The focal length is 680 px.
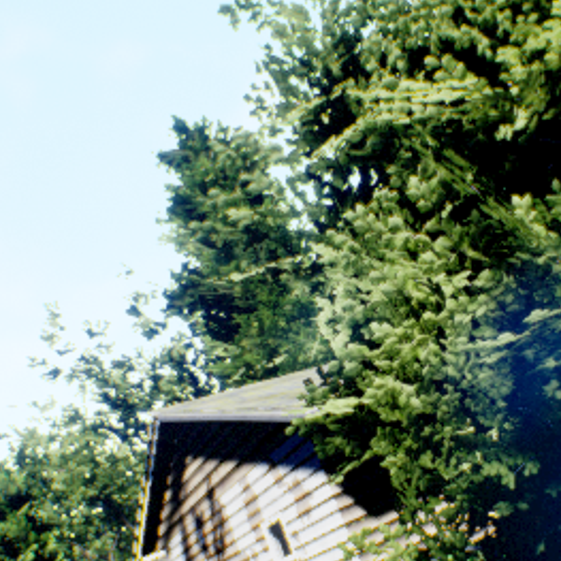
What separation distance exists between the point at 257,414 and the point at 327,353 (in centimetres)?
577

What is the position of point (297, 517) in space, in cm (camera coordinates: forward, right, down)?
(1121, 32, 397)

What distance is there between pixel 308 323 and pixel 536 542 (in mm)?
21730

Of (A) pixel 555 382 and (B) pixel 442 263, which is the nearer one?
(B) pixel 442 263

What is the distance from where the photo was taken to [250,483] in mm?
12708

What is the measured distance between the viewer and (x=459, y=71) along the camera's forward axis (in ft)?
12.4

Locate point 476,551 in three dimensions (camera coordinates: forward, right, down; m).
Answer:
(4.13, 1.27, 1.76)

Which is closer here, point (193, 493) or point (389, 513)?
point (389, 513)

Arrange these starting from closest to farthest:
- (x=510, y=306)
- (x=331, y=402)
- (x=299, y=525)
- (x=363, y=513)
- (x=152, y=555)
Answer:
(x=510, y=306) < (x=331, y=402) < (x=363, y=513) < (x=299, y=525) < (x=152, y=555)

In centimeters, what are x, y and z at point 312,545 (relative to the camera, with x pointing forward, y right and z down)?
(1089, 55, 434)

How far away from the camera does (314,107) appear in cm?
534

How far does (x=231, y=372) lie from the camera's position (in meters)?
25.0

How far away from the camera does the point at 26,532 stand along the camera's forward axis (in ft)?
150

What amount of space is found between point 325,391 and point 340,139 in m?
1.83

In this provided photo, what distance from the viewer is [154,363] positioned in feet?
141

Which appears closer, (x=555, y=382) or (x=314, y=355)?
(x=555, y=382)

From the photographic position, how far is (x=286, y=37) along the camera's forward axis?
5.41 metres

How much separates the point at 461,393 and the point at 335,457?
585 cm

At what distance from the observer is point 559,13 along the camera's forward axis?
2625mm

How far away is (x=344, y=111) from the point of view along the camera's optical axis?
5309 mm

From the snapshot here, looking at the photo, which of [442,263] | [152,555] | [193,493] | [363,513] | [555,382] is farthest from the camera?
[152,555]

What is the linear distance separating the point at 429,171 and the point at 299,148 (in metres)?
1.85

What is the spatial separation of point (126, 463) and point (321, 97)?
7955cm
